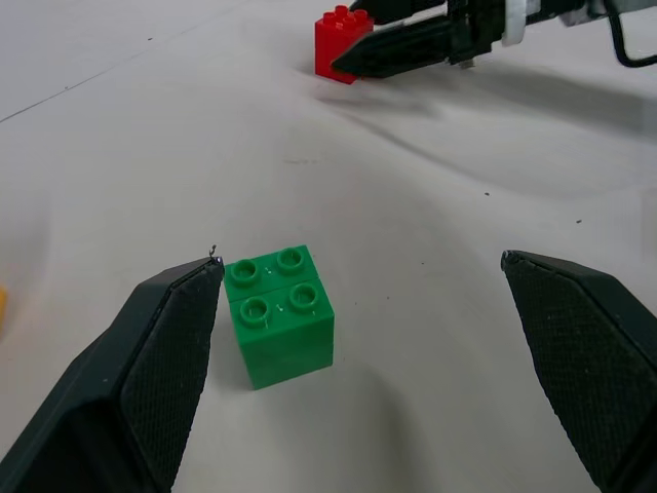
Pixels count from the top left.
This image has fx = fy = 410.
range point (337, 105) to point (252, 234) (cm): 13
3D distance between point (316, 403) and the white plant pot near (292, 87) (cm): no white plant pot visible
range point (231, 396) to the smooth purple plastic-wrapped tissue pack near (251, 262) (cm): not in this picture
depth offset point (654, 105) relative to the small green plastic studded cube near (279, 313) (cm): 15
